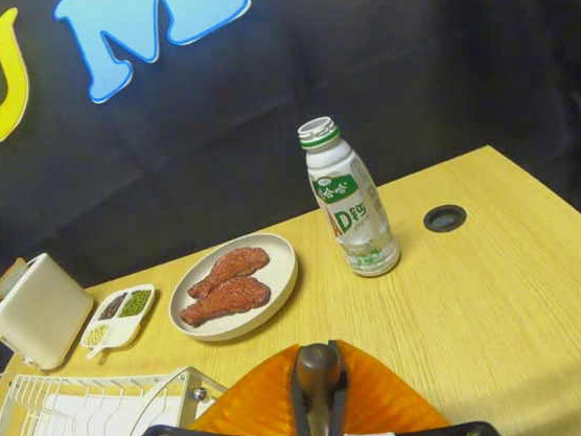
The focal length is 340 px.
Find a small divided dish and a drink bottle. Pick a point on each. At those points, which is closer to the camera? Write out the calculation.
Small divided dish: at (118, 315), depth ≈ 49.1 cm
Drink bottle: at (351, 198), depth ≈ 30.3 cm
Depths: 30.3 < 49.1
Closer: drink bottle
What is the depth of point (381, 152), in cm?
54.5
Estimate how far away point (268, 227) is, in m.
0.615
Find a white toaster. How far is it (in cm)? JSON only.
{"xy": [38, 311], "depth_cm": 42.1}
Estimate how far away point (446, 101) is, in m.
0.504
